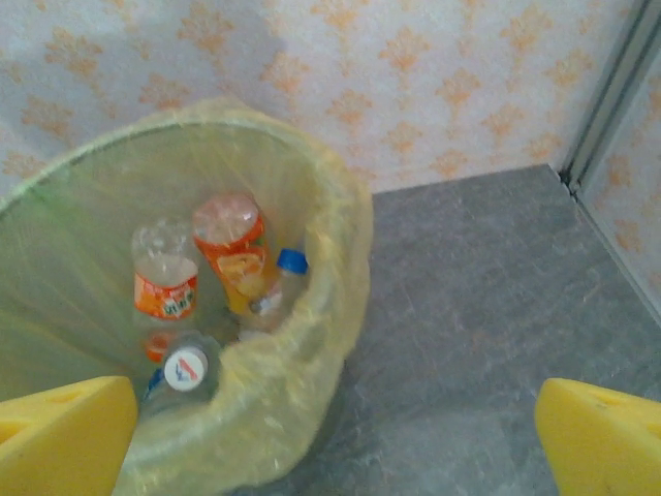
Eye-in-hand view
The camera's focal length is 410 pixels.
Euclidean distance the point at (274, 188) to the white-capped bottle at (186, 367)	0.16 m
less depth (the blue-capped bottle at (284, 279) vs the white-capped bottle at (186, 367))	The white-capped bottle
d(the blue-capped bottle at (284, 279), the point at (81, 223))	0.18 m
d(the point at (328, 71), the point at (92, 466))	0.47 m
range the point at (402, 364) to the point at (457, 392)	0.07 m
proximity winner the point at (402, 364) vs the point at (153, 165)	The point at (153, 165)
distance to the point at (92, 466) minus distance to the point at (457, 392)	-0.37 m
